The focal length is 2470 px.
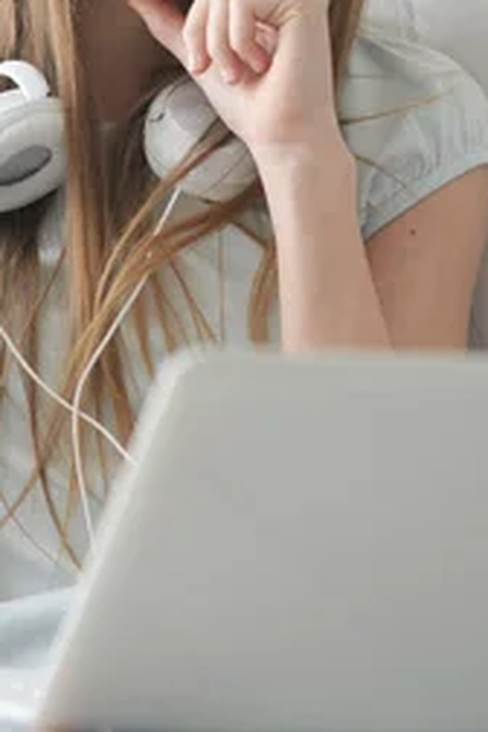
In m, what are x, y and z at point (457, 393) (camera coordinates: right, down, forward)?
(0.06, 0.01, 0.75)

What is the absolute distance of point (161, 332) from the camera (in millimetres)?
1392

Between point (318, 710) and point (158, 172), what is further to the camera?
point (158, 172)

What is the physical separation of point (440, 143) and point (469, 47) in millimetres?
85

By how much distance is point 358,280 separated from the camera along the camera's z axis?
1.30 metres

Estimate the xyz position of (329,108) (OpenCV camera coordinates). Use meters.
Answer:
(0.05, -0.14, 1.32)

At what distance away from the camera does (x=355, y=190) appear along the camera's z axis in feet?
4.48

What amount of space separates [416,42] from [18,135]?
0.27 metres

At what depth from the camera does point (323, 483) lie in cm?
78

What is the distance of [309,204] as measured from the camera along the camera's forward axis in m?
1.30

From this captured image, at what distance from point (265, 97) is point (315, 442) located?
573mm

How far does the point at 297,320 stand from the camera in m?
1.29

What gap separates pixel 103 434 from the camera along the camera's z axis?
1.36 m

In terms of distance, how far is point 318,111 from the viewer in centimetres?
131

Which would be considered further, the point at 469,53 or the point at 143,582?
the point at 469,53

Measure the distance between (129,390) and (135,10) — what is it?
26cm

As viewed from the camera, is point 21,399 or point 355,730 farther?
point 21,399

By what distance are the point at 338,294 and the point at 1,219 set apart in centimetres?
24

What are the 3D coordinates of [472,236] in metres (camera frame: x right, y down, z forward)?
(0.13, -0.07, 1.39)

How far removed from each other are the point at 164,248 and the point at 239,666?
56 centimetres

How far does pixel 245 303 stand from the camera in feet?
4.65
